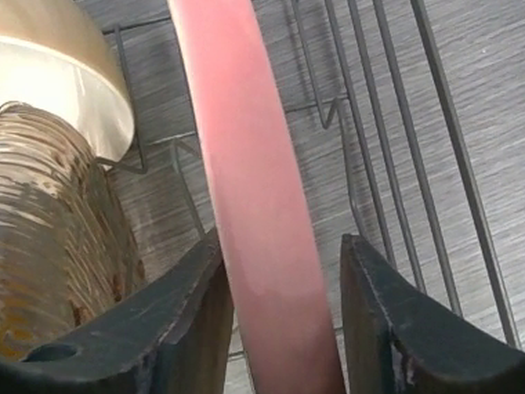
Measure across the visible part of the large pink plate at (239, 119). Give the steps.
True size ≈ 1.5 cm
Opposite edges: (212, 200), (301, 180)
Size in the image = √((301 - 212)² + (200 - 180)²) = 91 px
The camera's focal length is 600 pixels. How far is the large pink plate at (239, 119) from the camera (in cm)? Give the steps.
Depth = focal length · true size / size in the image = 600 · 1.5 / 91 = 9.9 cm
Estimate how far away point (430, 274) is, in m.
0.30
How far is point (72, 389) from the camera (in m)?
0.04
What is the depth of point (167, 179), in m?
0.31
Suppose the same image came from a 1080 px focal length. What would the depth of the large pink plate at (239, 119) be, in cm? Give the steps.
Depth = focal length · true size / size in the image = 1080 · 1.5 / 91 = 17.8 cm
